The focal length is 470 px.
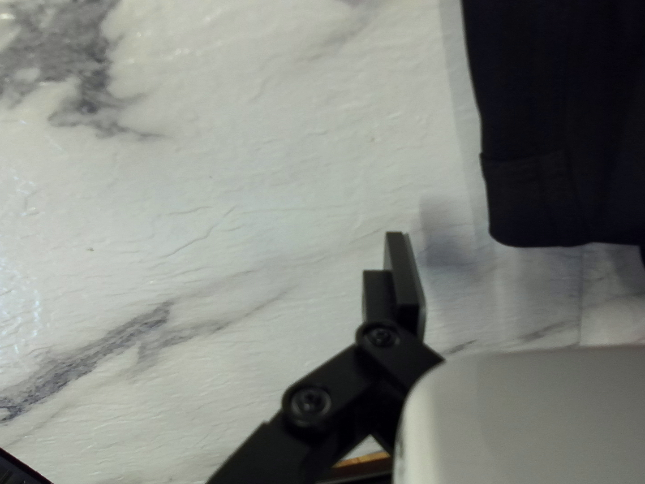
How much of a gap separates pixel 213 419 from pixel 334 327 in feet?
0.305

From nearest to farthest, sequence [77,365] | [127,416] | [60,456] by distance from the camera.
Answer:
[77,365] → [127,416] → [60,456]

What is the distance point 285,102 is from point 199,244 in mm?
65

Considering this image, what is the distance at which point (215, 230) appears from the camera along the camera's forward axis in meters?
0.177

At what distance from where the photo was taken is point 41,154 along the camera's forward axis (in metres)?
0.157

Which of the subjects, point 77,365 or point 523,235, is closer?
point 523,235

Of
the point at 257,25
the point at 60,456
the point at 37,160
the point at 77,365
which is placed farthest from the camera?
the point at 60,456

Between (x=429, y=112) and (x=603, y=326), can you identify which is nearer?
(x=429, y=112)

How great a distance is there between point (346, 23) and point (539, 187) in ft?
0.255

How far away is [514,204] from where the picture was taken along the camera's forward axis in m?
0.152

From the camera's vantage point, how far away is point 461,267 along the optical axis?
0.190m

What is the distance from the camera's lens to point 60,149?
15.6 cm

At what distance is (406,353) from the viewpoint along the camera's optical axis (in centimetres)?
10.0

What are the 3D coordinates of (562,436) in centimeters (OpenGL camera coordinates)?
(3.4, -2.7, -6.5)

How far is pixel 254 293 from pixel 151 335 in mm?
53

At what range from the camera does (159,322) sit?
20.6cm

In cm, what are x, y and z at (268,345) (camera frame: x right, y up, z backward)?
(-2.5, -4.7, -21.6)

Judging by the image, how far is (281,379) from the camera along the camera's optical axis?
0.231 m

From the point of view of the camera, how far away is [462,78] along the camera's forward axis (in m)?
0.143

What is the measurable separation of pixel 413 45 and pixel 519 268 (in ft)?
0.337

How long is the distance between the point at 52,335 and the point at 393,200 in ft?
0.518

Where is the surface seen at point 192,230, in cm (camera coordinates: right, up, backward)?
(-4.8, 0.4, -17.7)
